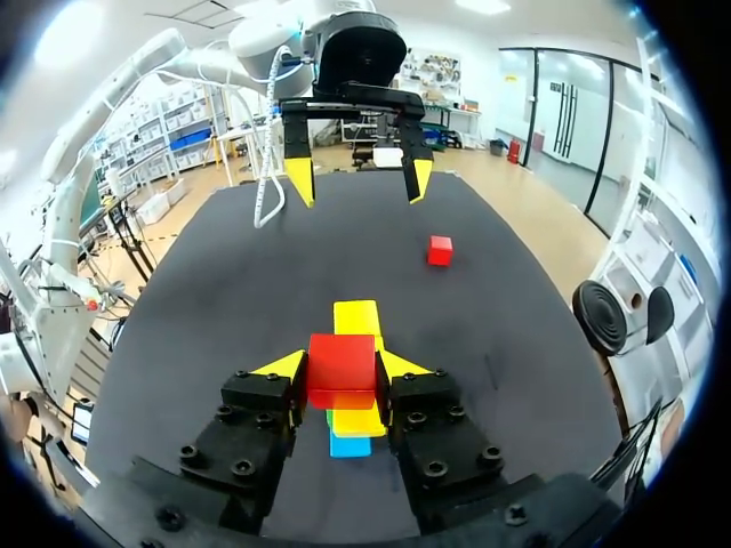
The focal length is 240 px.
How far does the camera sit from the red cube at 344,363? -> 9.4 cm
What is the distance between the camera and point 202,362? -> 21.9 cm
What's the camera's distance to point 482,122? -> 353.6 cm
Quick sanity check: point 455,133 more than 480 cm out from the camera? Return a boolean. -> false
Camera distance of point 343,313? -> 16.2 cm
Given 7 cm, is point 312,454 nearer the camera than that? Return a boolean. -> false
